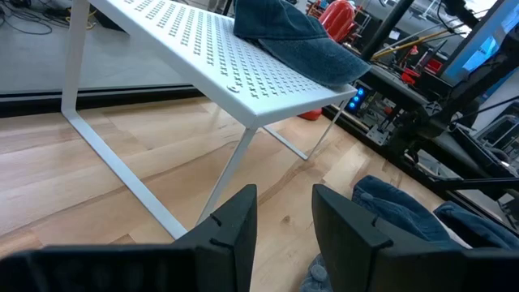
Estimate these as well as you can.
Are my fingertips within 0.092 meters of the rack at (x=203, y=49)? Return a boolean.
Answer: False
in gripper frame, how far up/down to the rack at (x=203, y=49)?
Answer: 0.059 meters up
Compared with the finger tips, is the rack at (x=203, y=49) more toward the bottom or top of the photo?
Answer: Top
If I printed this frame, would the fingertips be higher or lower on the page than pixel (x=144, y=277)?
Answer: Higher
